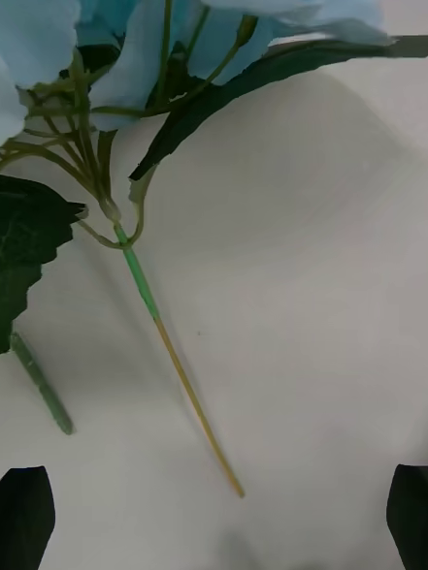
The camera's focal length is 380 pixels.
estimated 3D distance, point x=249, y=381 to the yellow-green stem at x=183, y=376 (centimetres): 3.3
measured depth of point x=309, y=412 (centimetres): 19.7
distance from camera to point x=249, y=381 (centimetres): 19.0
further back: point x=238, y=137 or the yellow-green stem at x=183, y=376: yellow-green stem at x=183, y=376
camera range to point x=423, y=133 (centimetres): 15.5
far object point x=391, y=160 vs point x=35, y=388: point x=35, y=388
distance from camera to point x=223, y=496 (centimetres): 21.4
